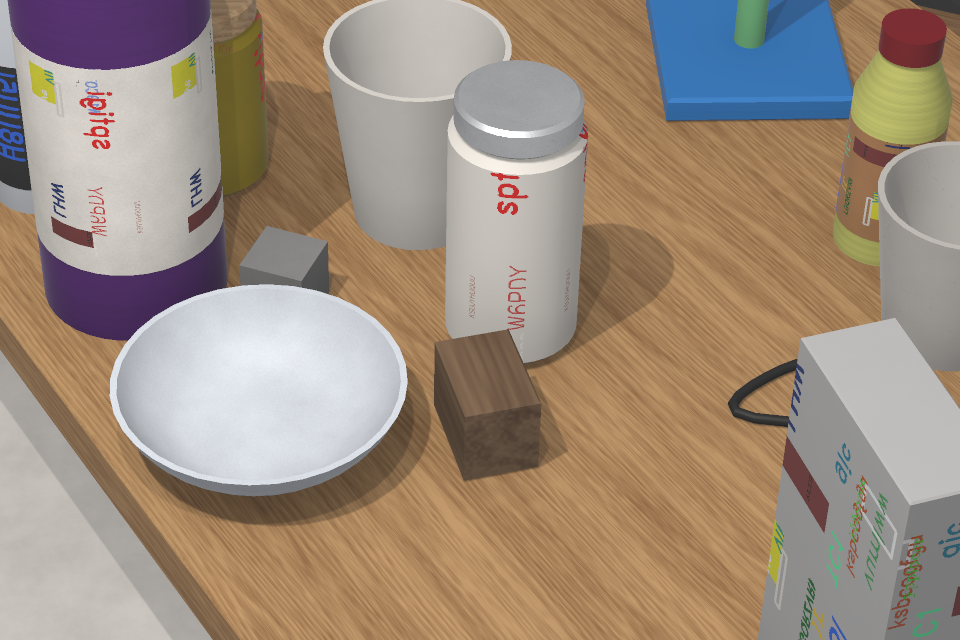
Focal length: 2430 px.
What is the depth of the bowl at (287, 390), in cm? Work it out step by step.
Real span ~ 13.0 cm
Opposite edges: (110, 390), (405, 390)
Apparent span = 405 - 110 = 295 px
Depth = focal length * real span / apparent span = 2430 * 13.0 / 295 = 107.1 cm
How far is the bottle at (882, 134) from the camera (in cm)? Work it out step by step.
Real span ~ 3.9 cm
Opposite edges: (848, 129), (928, 142)
Apparent span = sqrt((928 - 848)**2 + (142 - 129)**2) = 81 px
Depth = focal length * real span / apparent span = 2430 * 3.9 / 81 = 117.0 cm
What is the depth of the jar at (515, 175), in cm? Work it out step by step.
Real span ~ 12.3 cm
Opposite edges: (506, 329), (522, 60)
Apparent span = sqrt((522 - 506)**2 + (329 - 60)**2) = 269 px
Depth = focal length * real span / apparent span = 2430 * 12.3 / 269 = 111.1 cm
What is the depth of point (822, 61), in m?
1.30
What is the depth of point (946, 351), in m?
1.13
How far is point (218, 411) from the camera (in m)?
1.10
